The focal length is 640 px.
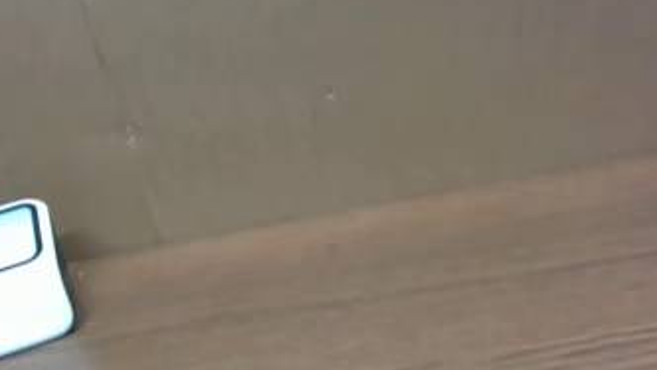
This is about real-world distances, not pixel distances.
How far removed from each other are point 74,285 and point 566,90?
0.48 meters

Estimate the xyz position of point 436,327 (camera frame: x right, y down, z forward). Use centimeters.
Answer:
(7.1, 9.5, 43.1)

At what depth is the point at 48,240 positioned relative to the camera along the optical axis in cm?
51.4

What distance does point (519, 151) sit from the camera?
623 millimetres

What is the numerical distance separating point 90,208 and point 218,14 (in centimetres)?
23.1

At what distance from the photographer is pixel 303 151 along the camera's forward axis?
24.16 inches

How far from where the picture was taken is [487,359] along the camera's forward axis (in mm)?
393

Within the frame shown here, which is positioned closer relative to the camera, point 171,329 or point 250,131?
point 171,329

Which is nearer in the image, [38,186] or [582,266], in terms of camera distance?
[582,266]

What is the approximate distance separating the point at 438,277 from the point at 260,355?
148mm

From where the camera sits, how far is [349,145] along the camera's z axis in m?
0.61

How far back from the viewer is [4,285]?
0.47 m

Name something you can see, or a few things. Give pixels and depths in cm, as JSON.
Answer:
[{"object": "plain brown cardboard wall", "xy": [414, 32], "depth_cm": 58.0}, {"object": "white scanner", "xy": [8, 281], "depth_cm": 47.6}]

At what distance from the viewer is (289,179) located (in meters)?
0.62

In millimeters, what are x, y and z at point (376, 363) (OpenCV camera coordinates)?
(30, 113, 406)

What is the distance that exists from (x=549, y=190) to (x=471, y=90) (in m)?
0.11

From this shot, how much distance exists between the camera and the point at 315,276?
1.715ft

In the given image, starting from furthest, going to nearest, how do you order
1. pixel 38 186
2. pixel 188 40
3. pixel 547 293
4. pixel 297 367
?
pixel 38 186
pixel 188 40
pixel 547 293
pixel 297 367
